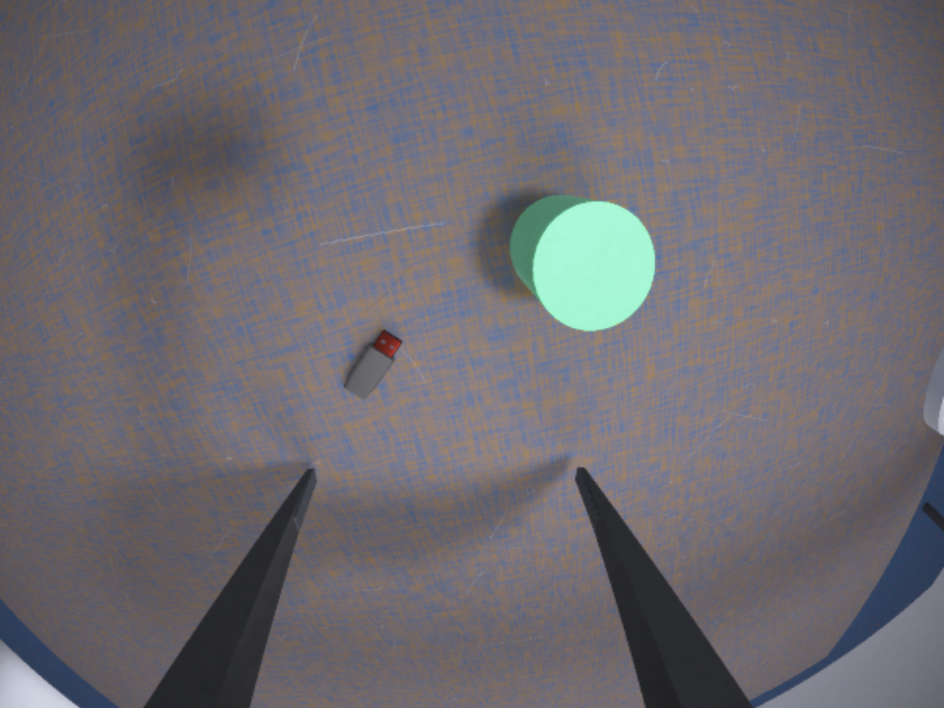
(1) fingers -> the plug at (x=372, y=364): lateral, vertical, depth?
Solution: 26 millimeters left, then 48 millimeters up, then 2 millimeters forward
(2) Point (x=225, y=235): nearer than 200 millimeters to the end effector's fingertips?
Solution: yes
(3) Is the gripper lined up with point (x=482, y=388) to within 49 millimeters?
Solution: yes
